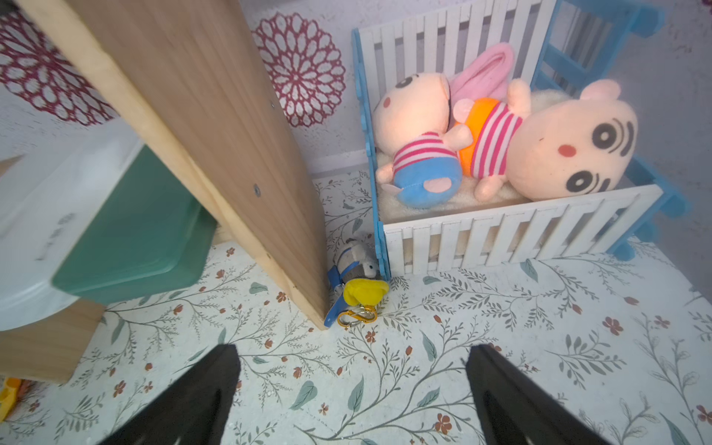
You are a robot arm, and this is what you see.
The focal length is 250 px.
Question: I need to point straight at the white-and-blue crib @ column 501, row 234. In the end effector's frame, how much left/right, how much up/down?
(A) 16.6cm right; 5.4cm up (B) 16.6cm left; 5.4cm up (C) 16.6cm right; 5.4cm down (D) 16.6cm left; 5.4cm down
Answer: C

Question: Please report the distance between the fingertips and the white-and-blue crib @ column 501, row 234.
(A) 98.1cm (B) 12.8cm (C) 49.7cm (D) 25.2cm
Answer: D

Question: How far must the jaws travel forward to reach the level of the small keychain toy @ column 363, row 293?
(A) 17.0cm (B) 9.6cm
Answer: A

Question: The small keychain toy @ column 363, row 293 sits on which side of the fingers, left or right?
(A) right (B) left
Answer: A

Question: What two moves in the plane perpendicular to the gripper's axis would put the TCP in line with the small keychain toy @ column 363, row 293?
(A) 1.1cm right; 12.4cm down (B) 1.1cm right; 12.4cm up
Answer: A

